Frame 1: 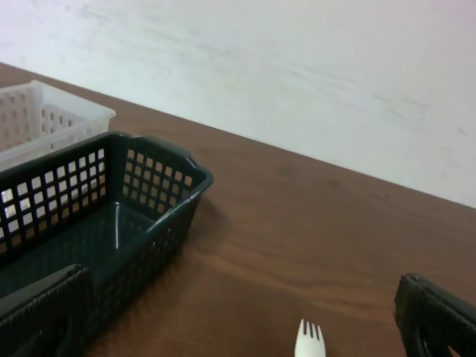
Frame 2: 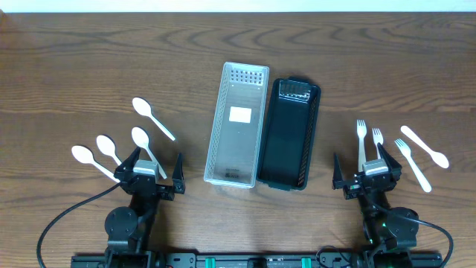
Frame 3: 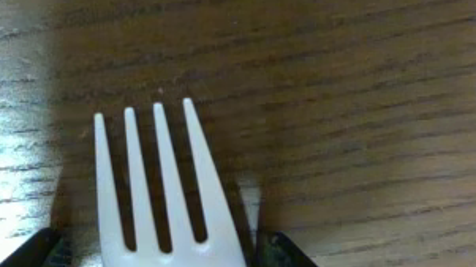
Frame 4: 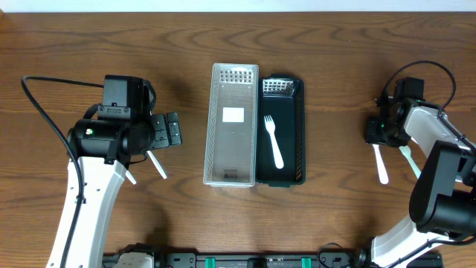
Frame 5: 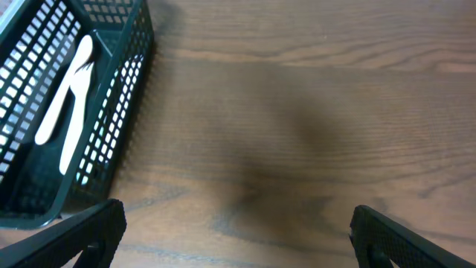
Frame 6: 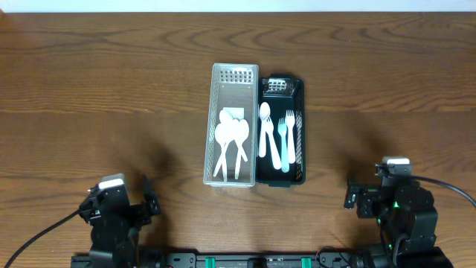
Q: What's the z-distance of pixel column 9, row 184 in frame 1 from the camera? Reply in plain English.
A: Approximately 0.249 m.
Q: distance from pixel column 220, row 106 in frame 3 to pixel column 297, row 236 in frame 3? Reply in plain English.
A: My estimate is 0.029 m.
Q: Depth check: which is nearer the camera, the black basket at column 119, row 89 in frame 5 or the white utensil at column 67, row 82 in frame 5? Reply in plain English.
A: That would be the black basket.
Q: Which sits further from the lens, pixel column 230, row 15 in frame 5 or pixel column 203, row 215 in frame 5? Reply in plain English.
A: Pixel column 230, row 15 in frame 5, it's more distant.
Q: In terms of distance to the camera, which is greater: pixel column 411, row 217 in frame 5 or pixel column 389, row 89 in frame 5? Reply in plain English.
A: Pixel column 389, row 89 in frame 5 sits farther back.
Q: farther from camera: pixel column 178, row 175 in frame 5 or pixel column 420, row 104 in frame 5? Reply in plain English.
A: pixel column 420, row 104 in frame 5
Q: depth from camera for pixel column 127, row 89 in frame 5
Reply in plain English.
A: I'd estimate 0.277 m.
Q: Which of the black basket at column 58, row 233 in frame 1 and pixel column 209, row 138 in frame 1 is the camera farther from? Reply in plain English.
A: Probably pixel column 209, row 138 in frame 1.
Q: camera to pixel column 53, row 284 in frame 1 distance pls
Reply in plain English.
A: Roughly 0.081 m from the viewpoint.
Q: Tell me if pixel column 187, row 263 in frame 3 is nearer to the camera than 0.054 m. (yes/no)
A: No
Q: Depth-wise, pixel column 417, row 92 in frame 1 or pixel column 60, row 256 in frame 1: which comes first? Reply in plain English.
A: Should be pixel column 60, row 256 in frame 1.
